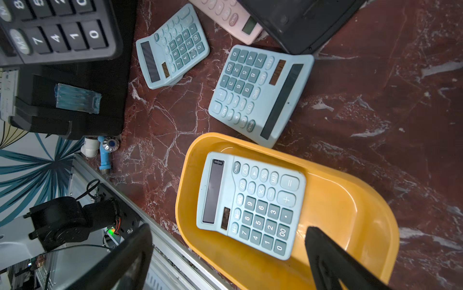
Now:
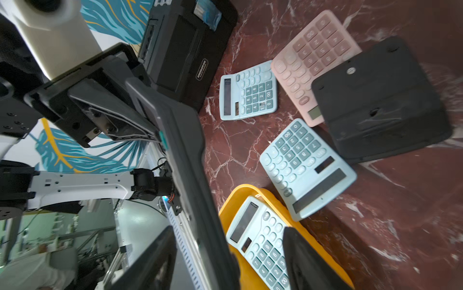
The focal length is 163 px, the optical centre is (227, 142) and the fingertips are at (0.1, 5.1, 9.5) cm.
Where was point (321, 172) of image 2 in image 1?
[277, 81]
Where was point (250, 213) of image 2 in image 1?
[216, 175]
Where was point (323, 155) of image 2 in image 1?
[273, 62]
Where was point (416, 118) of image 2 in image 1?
out of view
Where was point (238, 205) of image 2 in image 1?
[199, 173]
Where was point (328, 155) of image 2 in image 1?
[278, 60]
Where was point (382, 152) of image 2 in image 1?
[326, 31]
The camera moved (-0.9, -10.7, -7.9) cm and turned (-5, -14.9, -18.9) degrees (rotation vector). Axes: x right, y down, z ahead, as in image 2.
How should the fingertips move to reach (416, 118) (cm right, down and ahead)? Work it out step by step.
In image 1: out of view, so can't triangulate
Depth by eye ≈ 19.9 cm
Right of the camera ≈ 23.2 cm
Down from the camera ≈ -2.7 cm
From the fingertips = (right, down, depth) − fingertips = (23.2, -2.7, 19.9) − (0.1, 5.1, 9.5) = (23.1, -7.8, 10.4) cm
Between the fingers? no
